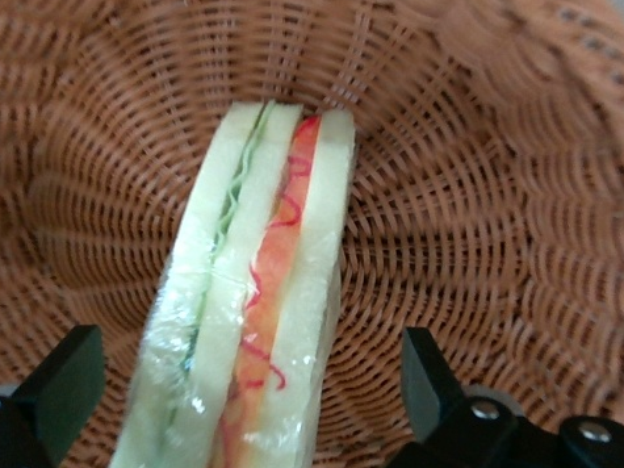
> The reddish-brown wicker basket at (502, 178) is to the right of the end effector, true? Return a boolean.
True
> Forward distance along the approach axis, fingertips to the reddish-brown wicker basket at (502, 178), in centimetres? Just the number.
3.2
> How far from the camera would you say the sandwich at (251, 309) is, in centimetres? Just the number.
14.7
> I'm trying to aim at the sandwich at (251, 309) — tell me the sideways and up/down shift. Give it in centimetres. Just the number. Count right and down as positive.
(+0.0, -1.5)
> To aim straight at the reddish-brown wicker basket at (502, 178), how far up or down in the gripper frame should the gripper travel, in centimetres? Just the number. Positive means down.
-4.5
